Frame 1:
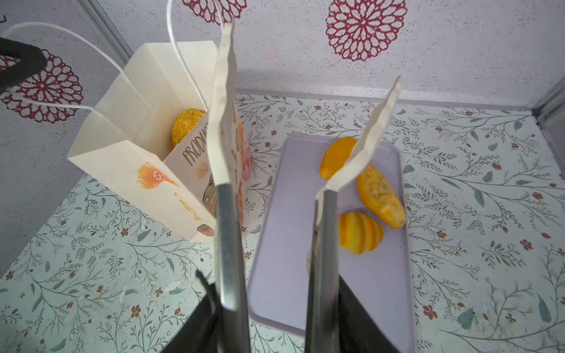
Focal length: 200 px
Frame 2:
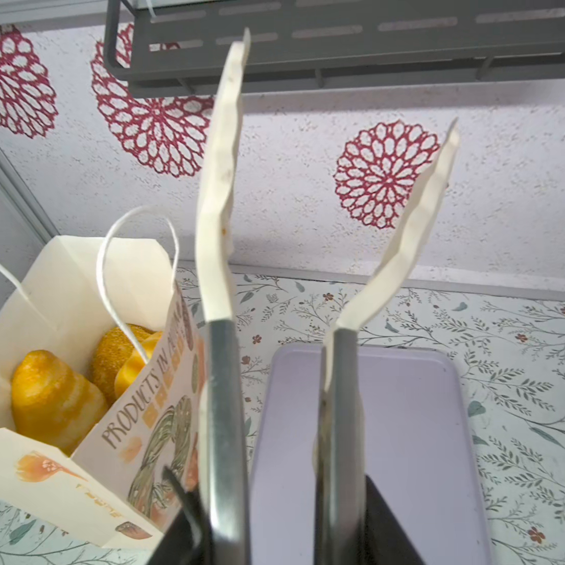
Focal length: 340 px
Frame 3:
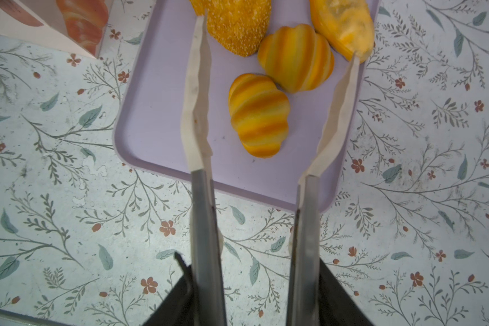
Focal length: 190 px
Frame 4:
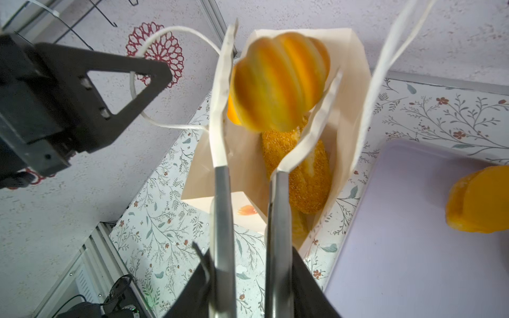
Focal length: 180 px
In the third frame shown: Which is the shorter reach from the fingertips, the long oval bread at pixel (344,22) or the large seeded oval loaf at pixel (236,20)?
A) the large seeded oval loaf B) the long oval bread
A
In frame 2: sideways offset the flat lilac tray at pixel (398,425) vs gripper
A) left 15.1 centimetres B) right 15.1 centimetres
B
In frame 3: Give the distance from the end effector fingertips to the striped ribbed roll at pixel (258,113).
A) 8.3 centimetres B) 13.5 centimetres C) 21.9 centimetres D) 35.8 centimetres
B
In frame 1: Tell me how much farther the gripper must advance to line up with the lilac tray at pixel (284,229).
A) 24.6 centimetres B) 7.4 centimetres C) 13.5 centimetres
A
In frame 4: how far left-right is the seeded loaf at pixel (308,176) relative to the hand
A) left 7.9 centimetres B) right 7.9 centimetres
B
